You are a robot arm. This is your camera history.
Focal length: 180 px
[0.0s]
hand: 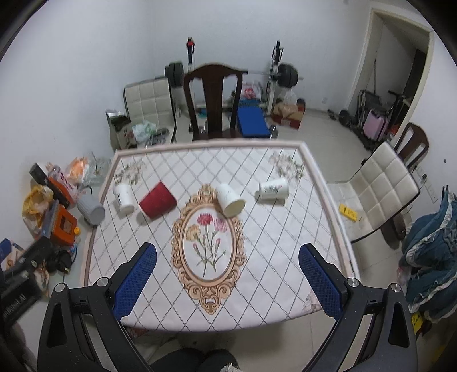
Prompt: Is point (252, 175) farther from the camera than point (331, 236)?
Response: Yes.

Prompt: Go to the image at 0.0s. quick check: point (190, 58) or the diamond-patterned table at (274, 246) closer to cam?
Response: The diamond-patterned table at (274, 246).

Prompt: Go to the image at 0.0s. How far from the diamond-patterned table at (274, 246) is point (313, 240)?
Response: Approximately 137 millimetres.

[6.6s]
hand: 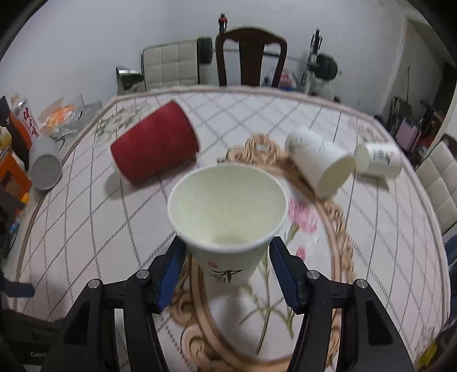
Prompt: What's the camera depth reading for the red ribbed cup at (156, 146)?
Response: Approximately 183 millimetres.

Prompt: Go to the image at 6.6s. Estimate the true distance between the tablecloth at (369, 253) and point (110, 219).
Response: Approximately 331 millimetres.

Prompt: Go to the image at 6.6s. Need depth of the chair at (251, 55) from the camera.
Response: Approximately 766 millimetres.

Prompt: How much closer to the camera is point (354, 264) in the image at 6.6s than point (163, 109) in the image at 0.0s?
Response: 1091 millimetres.

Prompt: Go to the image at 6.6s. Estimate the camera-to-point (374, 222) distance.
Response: Approximately 187 millimetres.

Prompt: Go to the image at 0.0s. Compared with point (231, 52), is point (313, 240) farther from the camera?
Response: No.

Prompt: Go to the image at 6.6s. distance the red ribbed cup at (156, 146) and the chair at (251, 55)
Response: Approximately 969 millimetres.

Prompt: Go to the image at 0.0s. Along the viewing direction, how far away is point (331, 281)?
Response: Approximately 70 millimetres.

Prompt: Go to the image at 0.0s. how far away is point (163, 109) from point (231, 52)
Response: Approximately 1232 millimetres.

